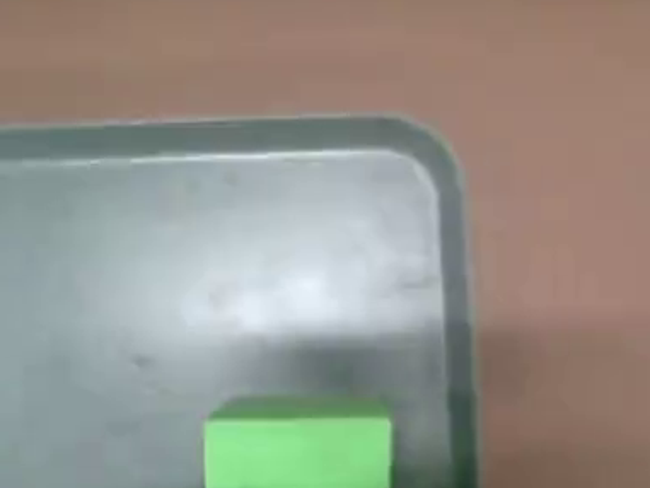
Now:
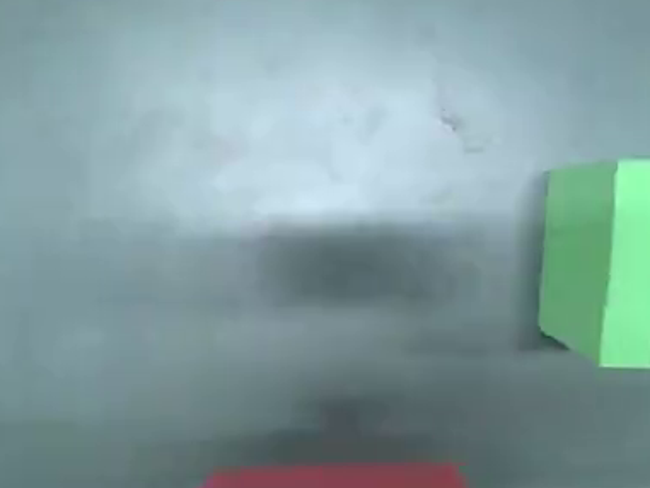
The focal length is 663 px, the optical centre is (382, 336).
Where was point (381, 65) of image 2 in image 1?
[71, 316]
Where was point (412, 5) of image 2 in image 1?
[96, 266]
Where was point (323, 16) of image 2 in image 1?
[18, 278]
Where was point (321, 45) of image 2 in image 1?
[17, 302]
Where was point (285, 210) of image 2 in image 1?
out of view
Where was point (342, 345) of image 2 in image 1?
out of view
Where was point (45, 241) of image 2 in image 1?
out of view
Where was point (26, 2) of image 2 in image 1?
out of view
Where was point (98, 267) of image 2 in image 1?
out of view
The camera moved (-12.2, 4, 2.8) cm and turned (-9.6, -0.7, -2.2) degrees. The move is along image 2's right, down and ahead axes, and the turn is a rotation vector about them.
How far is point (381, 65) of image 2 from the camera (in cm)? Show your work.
Same point in image 1: (71, 316)
Lens distortion: small
With the camera's turn undone = (71, 316) rotated by (9.6, 0.7, 2.2) degrees = (78, 192)
Shift in x = 78 - 381 = -303 px
Pixels from centre = 78 - 382 = -304 px
Depth = (focal length · move right - pixels from centre · move ahead) / shift = (663 · (-12.2) - (-304) · 2.8) / (-303) = (-8088.6 - (-851.2)) / (-303) = -7237.4 / (-303) = 23.9 cm
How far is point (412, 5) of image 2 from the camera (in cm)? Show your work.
Same point in image 1: (96, 266)
Lens distortion: small
With the camera's turn undone = (96, 266) rotated by (9.6, 0.7, 2.2) degrees = (101, 140)
Shift in x = 101 - 412 = -311 px
Pixels from centre = 101 - 382 = -281 px
Depth = (focal length · move right - pixels from centre · move ahead) / shift = (663 · (-12.2) - (-281) · 2.8) / (-311) = (-8088.6 - (-786.8)) / (-311) = -7301.8 / (-311) = 23.5 cm
